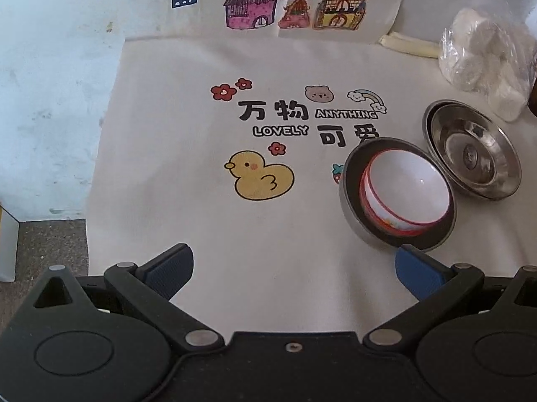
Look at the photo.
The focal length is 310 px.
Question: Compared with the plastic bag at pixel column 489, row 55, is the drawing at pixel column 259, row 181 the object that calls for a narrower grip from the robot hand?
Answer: yes

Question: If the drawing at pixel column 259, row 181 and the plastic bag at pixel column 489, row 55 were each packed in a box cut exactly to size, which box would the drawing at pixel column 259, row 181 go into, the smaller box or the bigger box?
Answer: the smaller box

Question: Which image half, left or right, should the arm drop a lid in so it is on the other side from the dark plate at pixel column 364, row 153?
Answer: left

